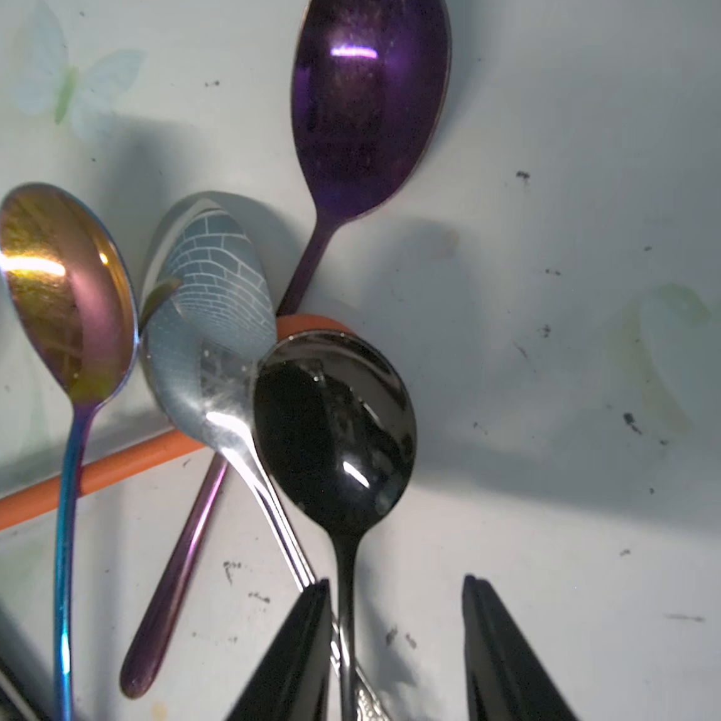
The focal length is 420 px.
Question: Which way would a fan aimed from the deep purple spoon located at (369, 91) at the rainbow spoon located at (65, 295) push the air, right or left as seen by the camera?
Answer: left

Question: If the deep purple spoon located at (369, 91) started tipping sideways toward the rainbow spoon located at (65, 295), which side of the deep purple spoon located at (369, 91), left or right as the camera sees it, would need a brace?
Answer: left

